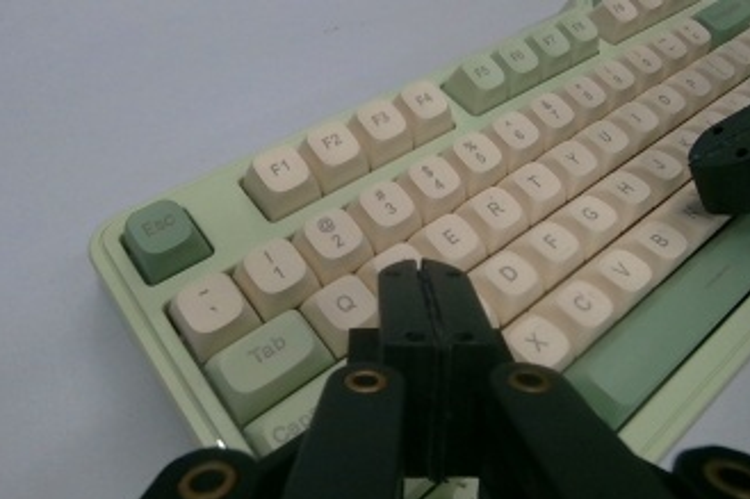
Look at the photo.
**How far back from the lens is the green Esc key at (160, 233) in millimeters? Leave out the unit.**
131

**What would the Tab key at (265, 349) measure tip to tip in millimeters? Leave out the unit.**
26

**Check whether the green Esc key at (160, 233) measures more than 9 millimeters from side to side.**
Yes

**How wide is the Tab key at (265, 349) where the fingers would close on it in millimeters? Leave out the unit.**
17

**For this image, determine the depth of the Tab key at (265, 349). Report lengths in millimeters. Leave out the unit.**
120

